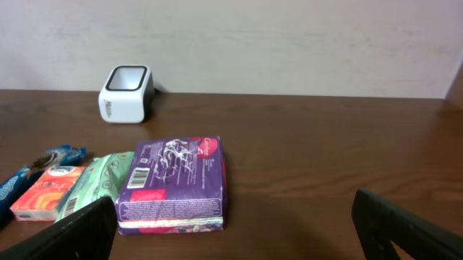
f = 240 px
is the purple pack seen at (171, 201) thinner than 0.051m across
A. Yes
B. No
B
